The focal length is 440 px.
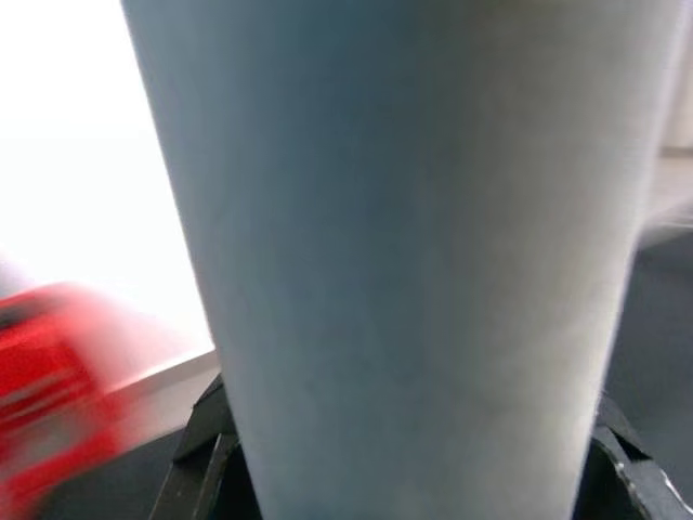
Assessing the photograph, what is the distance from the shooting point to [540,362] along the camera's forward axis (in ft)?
0.159

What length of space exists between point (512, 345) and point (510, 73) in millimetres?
27

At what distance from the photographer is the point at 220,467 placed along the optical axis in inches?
2.46

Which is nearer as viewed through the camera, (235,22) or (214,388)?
(235,22)

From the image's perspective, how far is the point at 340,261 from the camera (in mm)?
43

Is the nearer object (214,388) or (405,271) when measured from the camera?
(405,271)

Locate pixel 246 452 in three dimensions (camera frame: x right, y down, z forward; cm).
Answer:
(-1.4, 2.8, 6.1)

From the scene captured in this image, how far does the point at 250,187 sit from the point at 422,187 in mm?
16

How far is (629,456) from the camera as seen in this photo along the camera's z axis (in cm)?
6.5

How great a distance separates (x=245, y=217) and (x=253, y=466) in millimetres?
38

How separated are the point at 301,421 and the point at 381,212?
1.16 inches

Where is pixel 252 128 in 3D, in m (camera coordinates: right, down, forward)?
(-0.008, -0.011, 0.040)

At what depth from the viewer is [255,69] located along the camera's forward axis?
1.47 inches

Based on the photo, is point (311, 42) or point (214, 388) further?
point (214, 388)

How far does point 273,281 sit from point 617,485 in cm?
5.7

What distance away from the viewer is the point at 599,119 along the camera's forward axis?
0.038 metres

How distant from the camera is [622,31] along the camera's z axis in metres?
0.036

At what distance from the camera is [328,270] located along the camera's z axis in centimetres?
4.4

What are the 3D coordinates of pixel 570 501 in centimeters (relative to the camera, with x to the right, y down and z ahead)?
(3.3, 3.6, 6.4)

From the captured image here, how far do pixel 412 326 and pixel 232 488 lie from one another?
40mm

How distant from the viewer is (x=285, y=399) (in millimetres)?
53
